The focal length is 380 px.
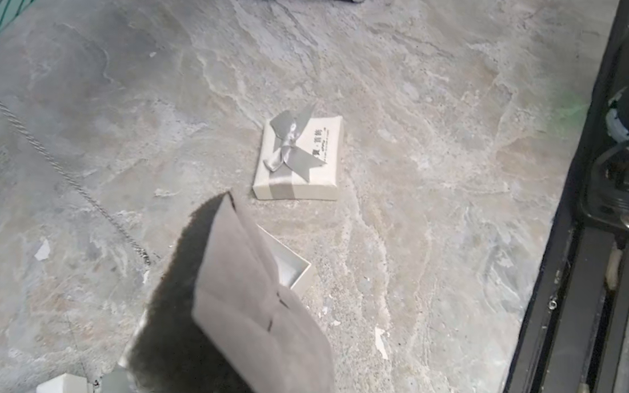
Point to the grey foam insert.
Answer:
[263, 325]

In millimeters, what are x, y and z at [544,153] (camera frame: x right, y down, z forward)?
(195, -32, 335)

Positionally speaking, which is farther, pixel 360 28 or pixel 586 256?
pixel 360 28

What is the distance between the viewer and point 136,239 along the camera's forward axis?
1.130 ft

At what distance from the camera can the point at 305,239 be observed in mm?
322

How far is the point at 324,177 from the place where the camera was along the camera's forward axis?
326 millimetres

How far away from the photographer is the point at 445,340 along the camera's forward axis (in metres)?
0.265

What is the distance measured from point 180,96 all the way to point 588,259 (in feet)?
1.328

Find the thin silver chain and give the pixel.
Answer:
[37, 149]

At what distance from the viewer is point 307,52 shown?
44.0cm

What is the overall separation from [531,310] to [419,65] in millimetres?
246

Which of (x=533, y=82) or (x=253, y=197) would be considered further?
(x=533, y=82)

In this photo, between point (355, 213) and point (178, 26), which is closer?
point (355, 213)

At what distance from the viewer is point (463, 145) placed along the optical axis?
13.79 inches

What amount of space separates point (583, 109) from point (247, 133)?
307 millimetres

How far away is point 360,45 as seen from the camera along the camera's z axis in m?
0.434

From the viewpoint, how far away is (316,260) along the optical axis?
311mm

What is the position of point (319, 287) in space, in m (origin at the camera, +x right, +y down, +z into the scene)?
(0.003, 0.069, 0.298)

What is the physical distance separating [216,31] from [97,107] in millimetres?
158
